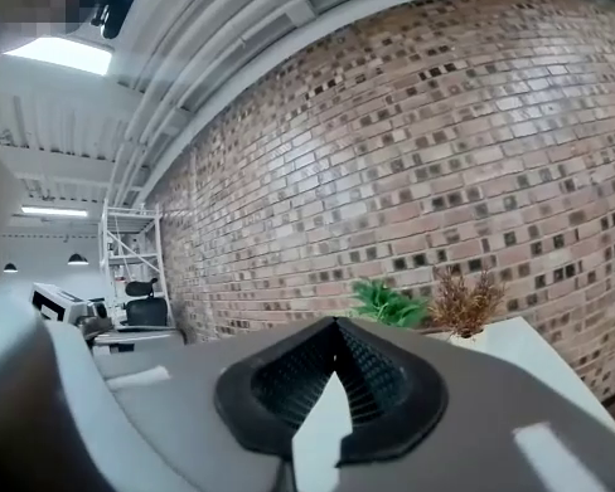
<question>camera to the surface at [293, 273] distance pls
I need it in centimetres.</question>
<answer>Somewhere near 92.6 centimetres.</answer>
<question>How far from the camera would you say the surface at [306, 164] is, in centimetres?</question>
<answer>The camera is 84.2 centimetres from the surface at [306, 164].</answer>
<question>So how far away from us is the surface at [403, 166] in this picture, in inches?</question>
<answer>About 24.0 inches.</answer>
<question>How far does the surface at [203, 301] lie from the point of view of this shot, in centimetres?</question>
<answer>I'd estimate 145.0 centimetres.</answer>
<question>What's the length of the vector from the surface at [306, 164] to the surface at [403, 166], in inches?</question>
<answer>17.3 inches or so.</answer>
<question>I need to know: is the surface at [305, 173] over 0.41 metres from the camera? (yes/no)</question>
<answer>yes</answer>
